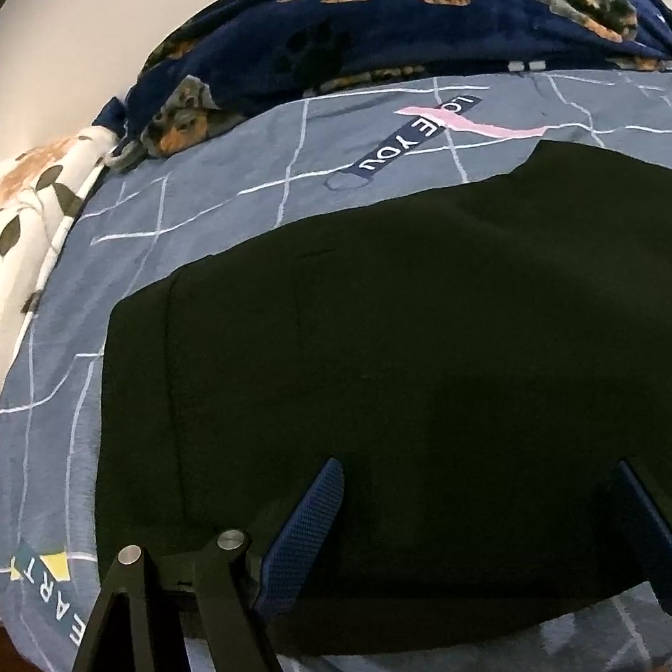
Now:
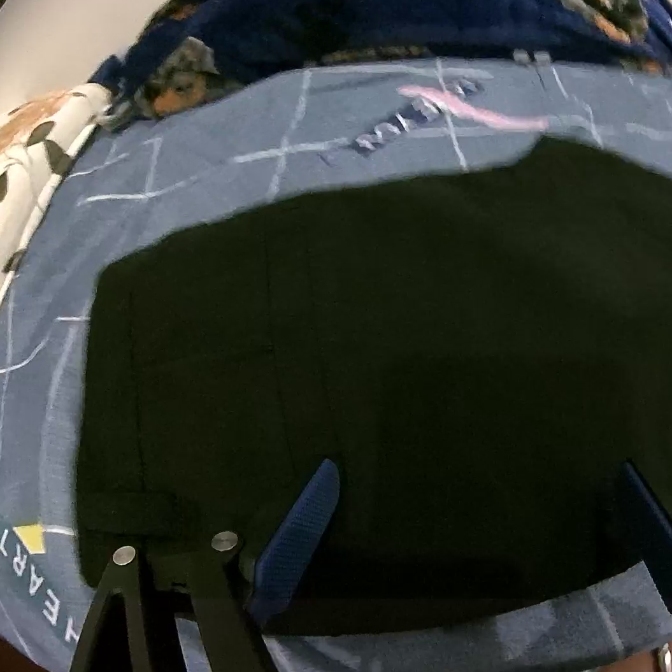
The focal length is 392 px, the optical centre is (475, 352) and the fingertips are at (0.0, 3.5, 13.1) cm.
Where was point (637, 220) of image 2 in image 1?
[644, 219]
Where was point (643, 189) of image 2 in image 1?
[646, 187]
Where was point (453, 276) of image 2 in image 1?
[461, 290]
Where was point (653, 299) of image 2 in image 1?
[665, 296]
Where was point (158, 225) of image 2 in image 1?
[170, 260]
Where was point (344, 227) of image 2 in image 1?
[350, 250]
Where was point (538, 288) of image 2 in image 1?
[547, 295]
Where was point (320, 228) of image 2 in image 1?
[327, 253]
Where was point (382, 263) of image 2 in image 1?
[390, 283]
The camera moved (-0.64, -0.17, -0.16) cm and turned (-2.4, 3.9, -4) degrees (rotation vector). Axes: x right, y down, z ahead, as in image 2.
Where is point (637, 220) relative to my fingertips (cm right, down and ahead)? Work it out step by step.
In image 1: (644, 219)
Lens distortion: too large to triangulate
Depth ≈ 20.6 cm
Right of the camera ≈ 9.5 cm
Down from the camera ≈ -7.7 cm
Offset = (right, down, depth) − fingertips = (9.5, -7.7, 20.6) − (0.0, 3.5, 13.1) = (9.5, -11.2, 7.5) cm
Between the fingers? no
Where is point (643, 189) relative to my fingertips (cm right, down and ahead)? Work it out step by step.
In image 1: (646, 187)
Lens distortion: too large to triangulate
Depth ≈ 21.9 cm
Right of the camera ≈ 10.7 cm
Down from the camera ≈ -10.4 cm
Offset = (right, down, depth) − fingertips = (10.7, -10.4, 21.9) − (0.0, 3.5, 13.1) = (10.7, -13.9, 8.8) cm
Between the fingers? no
